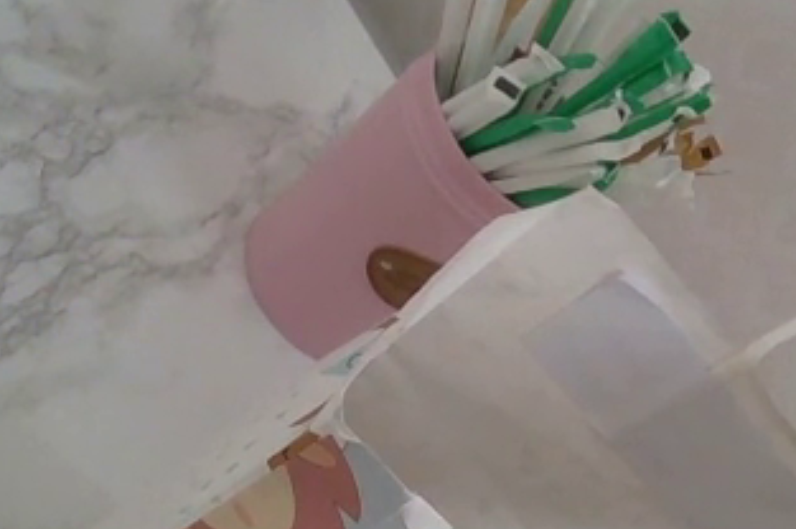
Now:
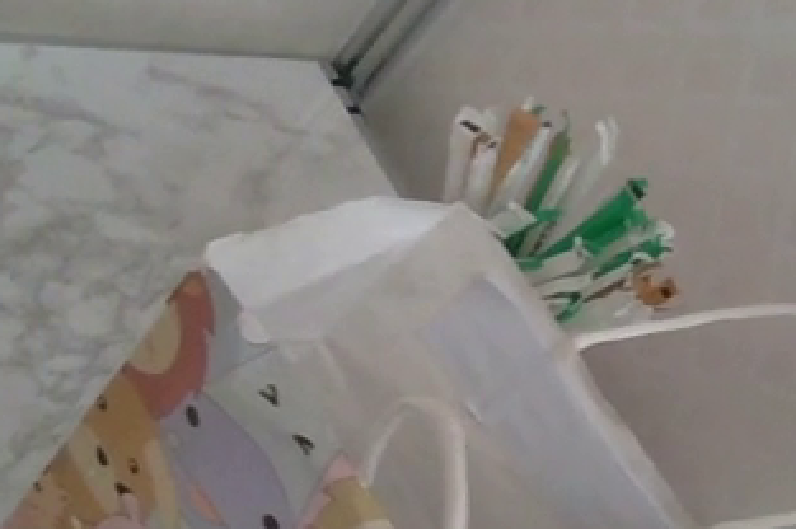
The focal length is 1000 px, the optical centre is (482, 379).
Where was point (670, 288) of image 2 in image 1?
[711, 148]
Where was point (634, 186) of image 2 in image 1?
[675, 24]
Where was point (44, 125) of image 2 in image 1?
out of view
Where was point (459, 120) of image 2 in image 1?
out of view
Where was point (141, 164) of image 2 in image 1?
out of view
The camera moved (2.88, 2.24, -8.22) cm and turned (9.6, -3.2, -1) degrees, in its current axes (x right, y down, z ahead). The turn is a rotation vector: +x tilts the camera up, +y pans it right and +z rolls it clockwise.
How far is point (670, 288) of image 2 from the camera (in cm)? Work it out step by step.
In image 1: (711, 148)
Lens distortion: small
Without the rotation = (711, 148) rotated by (-9.6, 3.2, 1) degrees = (767, 322)
Shift in x = 767 − 670 = 97 px
Pixels from centre = 767 − 482 = 285 px
Depth = (focal length × move right − pixels from centre × move ahead) / shift = (1000 × 2.88 − 285 × (-8.22)) / 97 = (2880 − (-2342.7)) / 97 = 5222.7 / 97 = 53.8 cm
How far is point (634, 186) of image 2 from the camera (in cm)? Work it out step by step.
In image 1: (675, 24)
Lens distortion: small
Without the rotation = (675, 24) rotated by (-9.6, 3.2, 1) degrees = (729, 204)
Shift in x = 729 − 634 = 95 px
Pixels from centre = 729 − 482 = 247 px
Depth = (focal length × move right − pixels from centre × move ahead) / shift = (1000 × 2.88 − 247 × (-8.22)) / 95 = (2880 − (-2030.34)) / 95 = 4910.34 / 95 = 51.7 cm
